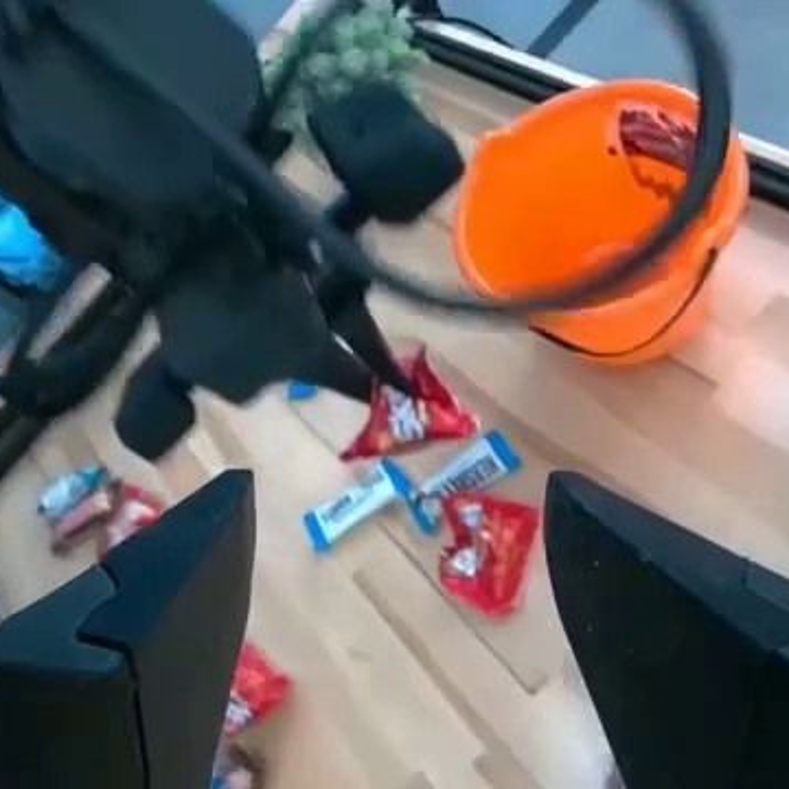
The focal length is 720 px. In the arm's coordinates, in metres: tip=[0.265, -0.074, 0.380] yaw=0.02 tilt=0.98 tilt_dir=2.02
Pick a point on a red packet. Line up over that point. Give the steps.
Red packet: at (492, 522)
Spot straight below the gripper: (724, 706)
Offset right in the image ≈ -0.118 m
Offset up in the image ≈ 0.119 m
Image right, in the arm's axes = (cos(yaw), sin(yaw)) = (cos(0.02), sin(0.02)) = (1.000, 0.020)
Image up, in the arm's axes = (-sin(yaw), cos(yaw)) = (-0.020, 1.000)
Move = offset right * image right + offset up * image up = -0.118 * (1.000, 0.020) + 0.119 * (-0.020, 1.000) = (-0.120, 0.117) m
New position = tip + move = (0.265, -0.074) + (-0.120, 0.117) = (0.145, 0.043) m
Distance to move = sqrt((-0.120)^2 + 0.117^2) = 0.168 m
Lined up before moving (within 0.02 m)? 0.168 >= 0.02, so no
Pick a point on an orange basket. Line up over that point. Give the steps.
Orange basket: at (575, 178)
Spot straight below the gripper: (724, 706)
Offset right in the image ≈ -0.011 m
Offset up in the image ≈ 0.330 m
Image right, in the arm's axes = (cos(yaw), sin(yaw)) = (cos(0.02), sin(0.02)) = (1.000, 0.020)
Image up, in the arm's axes = (-sin(yaw), cos(yaw)) = (-0.020, 1.000)
Move = offset right * image right + offset up * image up = -0.011 * (1.000, 0.020) + 0.330 * (-0.020, 1.000) = (-0.018, 0.330) m
New position = tip + move = (0.265, -0.074) + (-0.018, 0.330) = (0.247, 0.256) m
Distance to move = sqrt((-0.018)^2 + 0.330^2) = 0.330 m
Lined up before moving (within 0.02 m)? 0.330 >= 0.02, so no
